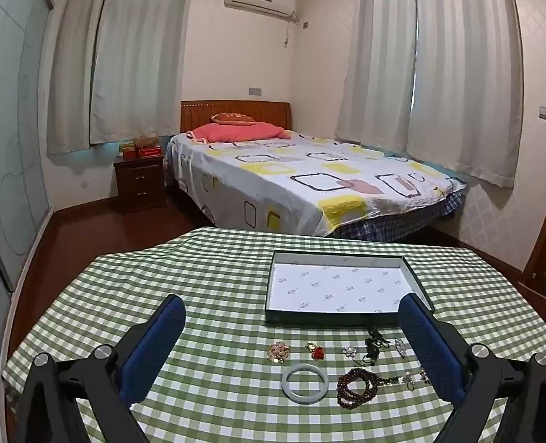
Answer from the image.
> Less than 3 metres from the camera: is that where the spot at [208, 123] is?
Yes.
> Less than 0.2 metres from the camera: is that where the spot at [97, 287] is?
No.
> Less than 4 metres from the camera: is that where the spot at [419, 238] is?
Yes.
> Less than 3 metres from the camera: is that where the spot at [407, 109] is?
Yes.
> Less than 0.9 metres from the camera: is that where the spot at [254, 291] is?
Yes.
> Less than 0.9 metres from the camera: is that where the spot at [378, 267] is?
Yes.
